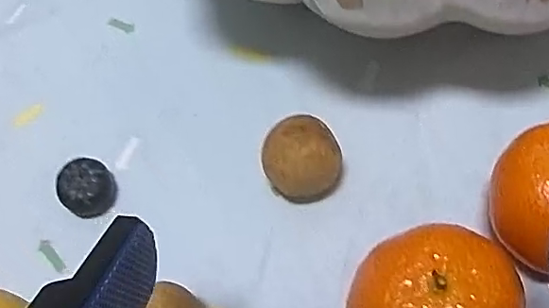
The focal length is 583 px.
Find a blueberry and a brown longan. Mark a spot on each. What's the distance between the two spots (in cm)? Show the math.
Blueberry: at (86, 186), depth ~ 18.3 cm
Brown longan: at (300, 156), depth ~ 17.5 cm
Difference in the image plane ~ 7.7 cm
Depth difference = 18.3 - 17.5 = 0.8 cm
Total distance = sqrt(difference in the image plane**2 + depth difference**2) = sqrt(7.7**2 + 0.8**2) = 7.7 cm
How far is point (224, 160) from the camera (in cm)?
19.9
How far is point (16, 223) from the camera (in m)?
0.18
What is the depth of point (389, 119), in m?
0.21
